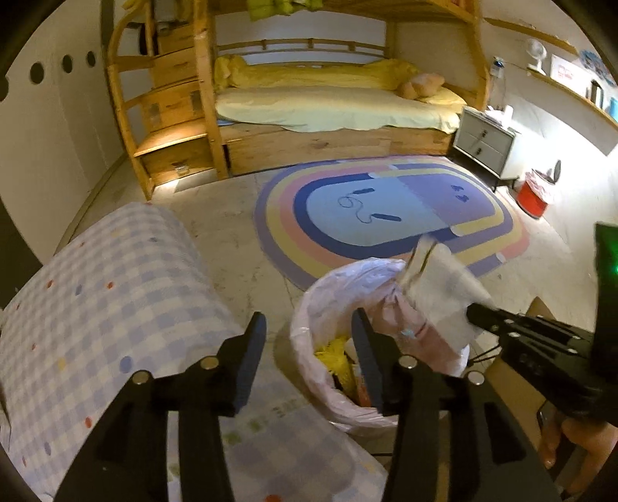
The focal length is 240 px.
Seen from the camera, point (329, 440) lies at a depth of 13 centimeters.
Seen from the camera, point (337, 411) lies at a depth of 23 centimeters.
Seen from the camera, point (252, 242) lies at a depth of 82 centimeters.
